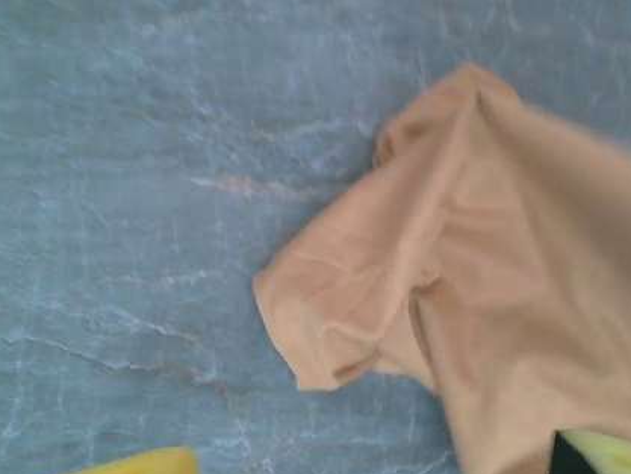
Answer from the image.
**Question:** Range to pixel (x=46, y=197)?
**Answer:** 30.4 centimetres

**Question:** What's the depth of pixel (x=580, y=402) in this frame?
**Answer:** 32.2 centimetres

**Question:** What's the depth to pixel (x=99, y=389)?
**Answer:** 29.9 centimetres

